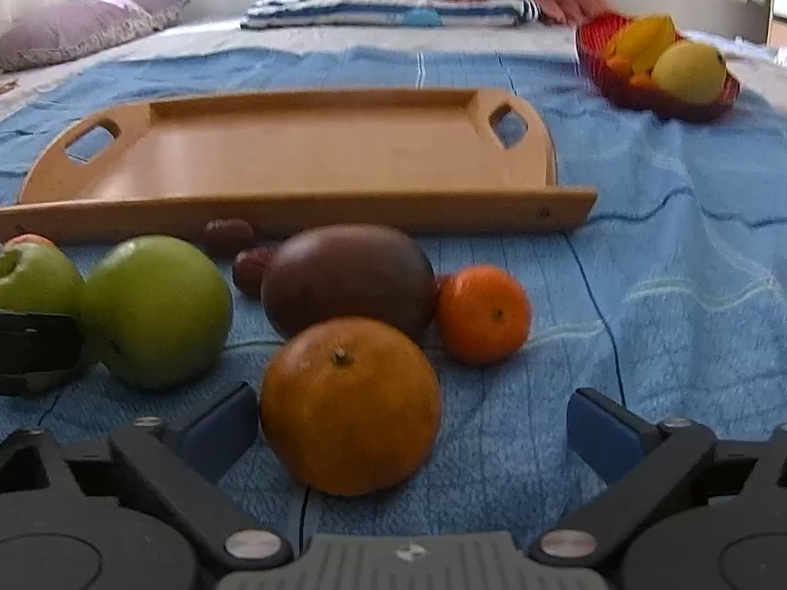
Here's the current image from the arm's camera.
- the large orange at (348, 407) grasp width: 5.0 centimeters.
- the small orange at (481, 312)–the large orange at (348, 407) distance: 7.0 centimeters.
- depth reading for the red bowl at (602, 28): 62.8 centimeters.
- the large orange at (348, 407) or the wooden tray at (409, 158) in front: The large orange.
- true width of the small orange at (481, 312): 3.5 centimeters.
- distance from camera to the small orange at (481, 312): 18.8 centimeters.
